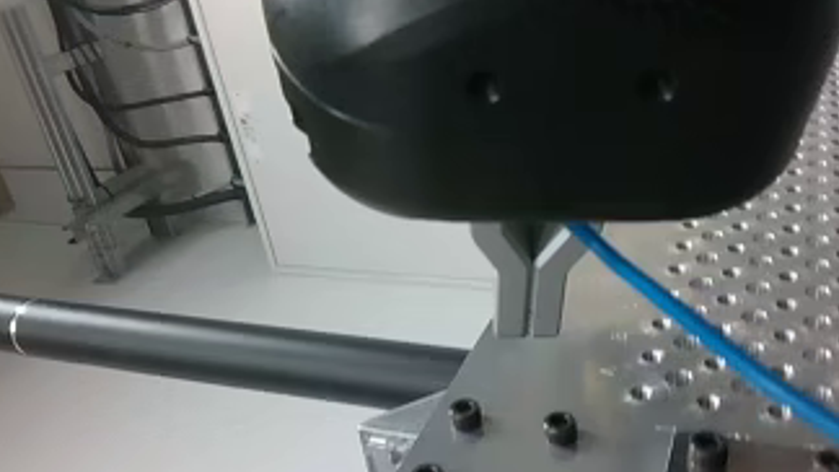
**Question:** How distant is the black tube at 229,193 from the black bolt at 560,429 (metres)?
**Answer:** ~1.896 m

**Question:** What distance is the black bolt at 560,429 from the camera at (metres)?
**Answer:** ~0.228 m

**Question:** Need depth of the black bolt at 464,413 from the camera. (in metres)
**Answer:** ~0.240 m

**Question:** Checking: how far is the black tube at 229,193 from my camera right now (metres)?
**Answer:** ~1.994 m

